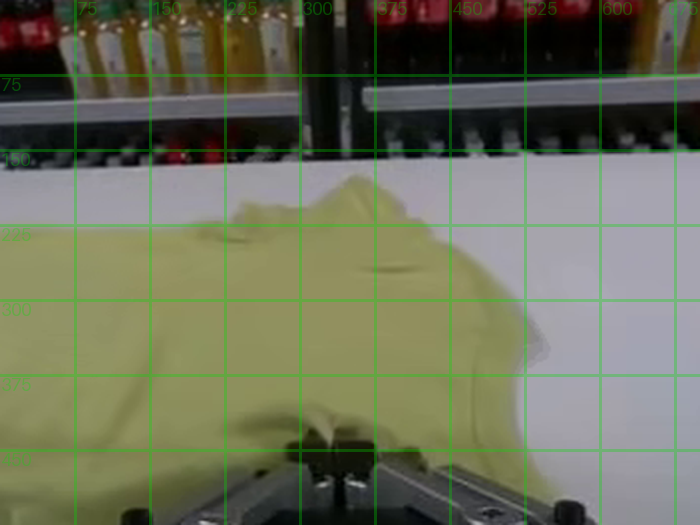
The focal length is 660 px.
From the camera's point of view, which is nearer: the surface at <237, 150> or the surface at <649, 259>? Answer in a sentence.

The surface at <237, 150> and the surface at <649, 259> differ in depth, and the closer of them is the surface at <649, 259>.

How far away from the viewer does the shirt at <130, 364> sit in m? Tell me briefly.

The shirt at <130, 364> sits 0.409 m from the camera.

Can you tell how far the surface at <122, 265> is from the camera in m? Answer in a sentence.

The distance from the camera to the surface at <122, 265> is 0.518 m.

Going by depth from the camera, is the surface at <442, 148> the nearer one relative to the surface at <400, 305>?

No

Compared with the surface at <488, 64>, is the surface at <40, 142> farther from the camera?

Yes

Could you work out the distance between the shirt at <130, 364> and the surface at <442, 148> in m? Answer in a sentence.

Going straight from the shirt at <130, 364> to the surface at <442, 148> covers 1.005 m.

